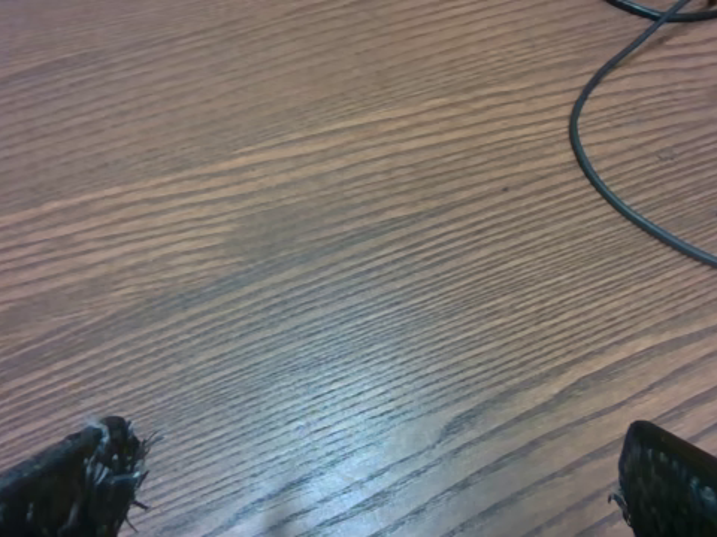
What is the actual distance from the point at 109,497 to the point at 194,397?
0.356 feet

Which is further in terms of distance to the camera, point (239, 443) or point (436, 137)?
point (436, 137)

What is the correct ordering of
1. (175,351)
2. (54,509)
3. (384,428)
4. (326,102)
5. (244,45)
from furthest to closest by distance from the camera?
(244,45) → (326,102) → (175,351) → (384,428) → (54,509)

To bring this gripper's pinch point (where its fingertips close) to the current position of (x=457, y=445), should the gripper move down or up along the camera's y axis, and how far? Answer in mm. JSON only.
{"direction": "down", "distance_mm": 30}

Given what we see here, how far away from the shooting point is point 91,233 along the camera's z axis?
0.23 metres

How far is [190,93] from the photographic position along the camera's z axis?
11.21 inches

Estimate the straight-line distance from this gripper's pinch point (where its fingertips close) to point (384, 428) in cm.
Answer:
8.8

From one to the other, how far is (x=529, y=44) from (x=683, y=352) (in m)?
0.20

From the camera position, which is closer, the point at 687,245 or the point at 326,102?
the point at 687,245

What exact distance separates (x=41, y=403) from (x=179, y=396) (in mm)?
54

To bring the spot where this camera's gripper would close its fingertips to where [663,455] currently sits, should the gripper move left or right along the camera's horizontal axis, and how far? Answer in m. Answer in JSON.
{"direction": "right", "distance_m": 0.046}

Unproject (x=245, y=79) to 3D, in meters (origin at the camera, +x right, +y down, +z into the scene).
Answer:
(-0.066, -0.111, 0.288)

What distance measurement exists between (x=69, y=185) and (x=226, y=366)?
0.14 metres

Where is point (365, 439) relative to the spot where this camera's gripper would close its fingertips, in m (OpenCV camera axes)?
(-0.003, 0.028, 0.083)

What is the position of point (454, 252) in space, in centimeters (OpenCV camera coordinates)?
(4.4, -0.7, 21.7)

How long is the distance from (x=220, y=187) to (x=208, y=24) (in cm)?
14.3

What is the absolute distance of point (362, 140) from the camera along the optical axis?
25.7cm

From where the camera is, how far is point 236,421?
185 mm

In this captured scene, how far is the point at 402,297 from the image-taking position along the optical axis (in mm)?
207

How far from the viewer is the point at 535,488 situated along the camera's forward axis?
6.49 inches

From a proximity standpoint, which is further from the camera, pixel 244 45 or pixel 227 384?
pixel 244 45

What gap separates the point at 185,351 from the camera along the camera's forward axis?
0.659 feet

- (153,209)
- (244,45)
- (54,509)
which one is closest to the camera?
(54,509)

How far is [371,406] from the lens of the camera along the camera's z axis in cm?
18.4

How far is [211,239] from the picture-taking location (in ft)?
0.75

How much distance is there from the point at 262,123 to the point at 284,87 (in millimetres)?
31

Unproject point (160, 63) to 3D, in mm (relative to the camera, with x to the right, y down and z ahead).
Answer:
(-120, -125, 301)
